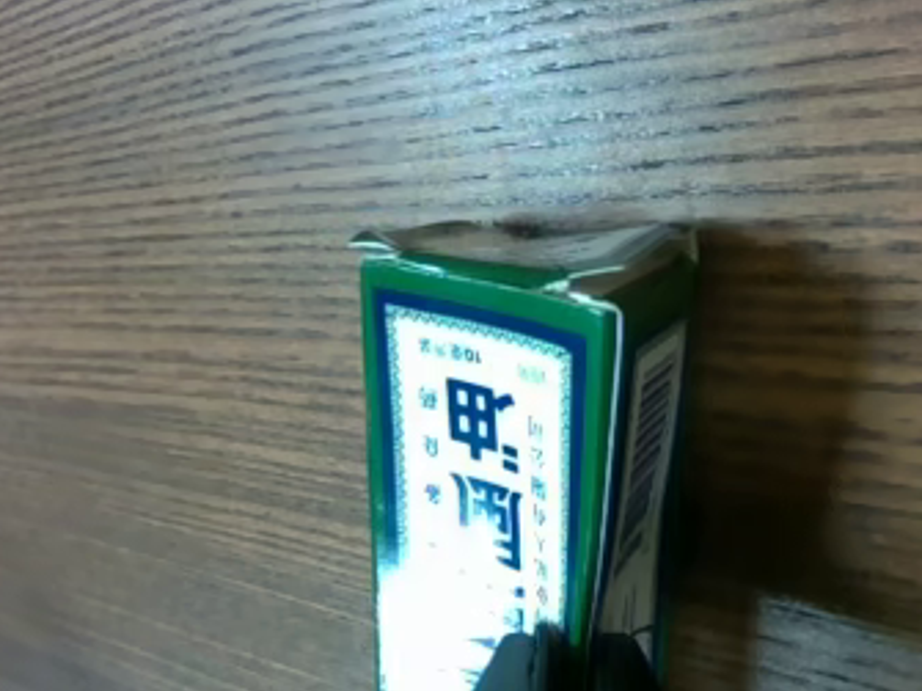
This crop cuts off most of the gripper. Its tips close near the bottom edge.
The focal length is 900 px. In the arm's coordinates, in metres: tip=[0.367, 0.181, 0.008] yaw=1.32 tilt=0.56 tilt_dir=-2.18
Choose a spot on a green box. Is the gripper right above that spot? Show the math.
Green box: pixel (499, 474)
Spot straight below the gripper: (649, 598)
Error right in the picture ≈ -0.006 m
Error up in the picture ≈ 0.023 m
Picture right, in the arm's axes = (cos(yaw), sin(yaw)) = (cos(1.32), sin(1.32)) = (0.248, 0.969)
Picture up, in the arm's axes = (-sin(yaw), cos(yaw)) = (-0.969, 0.248)
Move = error right × picture right + error up × picture up = -0.006 × (0.248, 0.969) + 0.023 × (-0.969, 0.248) = (-0.024, 0.000) m
Goal = tip + move = (0.367, 0.181) + (-0.024, 0.000) = (0.343, 0.181) m
Length of the move = √((-0.024)² + 0.000²) = 0.024 m
Lined up (within 0.02 m)? 0.024 ≥ 0.02, so no
